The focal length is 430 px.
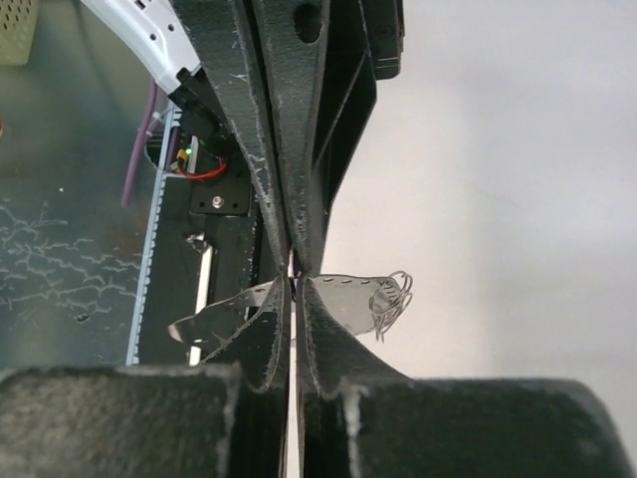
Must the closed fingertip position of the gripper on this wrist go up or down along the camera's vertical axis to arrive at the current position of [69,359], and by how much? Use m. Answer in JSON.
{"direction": "down", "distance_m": 0.115}

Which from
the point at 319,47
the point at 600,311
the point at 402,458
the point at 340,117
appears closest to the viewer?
the point at 402,458

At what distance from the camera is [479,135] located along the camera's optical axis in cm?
54.6

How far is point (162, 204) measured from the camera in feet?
1.66

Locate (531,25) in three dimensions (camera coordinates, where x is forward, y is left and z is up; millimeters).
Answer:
(600, -293, 294)

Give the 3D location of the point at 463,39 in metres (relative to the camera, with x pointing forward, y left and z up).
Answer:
(0.592, -0.197, 0.272)

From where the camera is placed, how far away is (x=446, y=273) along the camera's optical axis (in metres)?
0.49

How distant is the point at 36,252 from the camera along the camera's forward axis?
487mm

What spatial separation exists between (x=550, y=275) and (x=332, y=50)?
17.68 inches

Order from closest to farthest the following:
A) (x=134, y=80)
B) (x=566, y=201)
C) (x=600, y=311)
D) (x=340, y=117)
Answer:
(x=340, y=117)
(x=600, y=311)
(x=566, y=201)
(x=134, y=80)

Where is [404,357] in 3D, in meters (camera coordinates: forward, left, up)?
(0.464, -0.092, -0.126)

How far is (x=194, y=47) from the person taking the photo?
0.388ft

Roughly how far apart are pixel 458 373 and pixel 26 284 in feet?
1.62

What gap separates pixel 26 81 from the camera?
0.56 m

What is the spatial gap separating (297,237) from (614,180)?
538 millimetres

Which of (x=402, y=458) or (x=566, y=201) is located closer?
(x=402, y=458)

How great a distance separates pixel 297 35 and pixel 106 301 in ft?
1.46

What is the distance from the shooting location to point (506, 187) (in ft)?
1.72

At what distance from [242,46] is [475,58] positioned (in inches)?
21.80

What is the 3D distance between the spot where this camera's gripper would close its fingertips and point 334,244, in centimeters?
35.3

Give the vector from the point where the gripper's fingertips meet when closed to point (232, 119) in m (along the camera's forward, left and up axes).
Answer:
(-0.022, 0.017, 0.053)

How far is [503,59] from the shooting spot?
58.2 centimetres

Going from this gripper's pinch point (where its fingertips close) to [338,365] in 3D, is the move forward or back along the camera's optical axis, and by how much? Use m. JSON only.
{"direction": "back", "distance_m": 0.072}

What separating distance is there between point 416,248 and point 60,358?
41.5 centimetres

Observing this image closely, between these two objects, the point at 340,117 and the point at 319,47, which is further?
the point at 340,117

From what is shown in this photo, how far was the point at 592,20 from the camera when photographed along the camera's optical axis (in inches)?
23.76

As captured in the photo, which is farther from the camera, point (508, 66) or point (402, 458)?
point (508, 66)
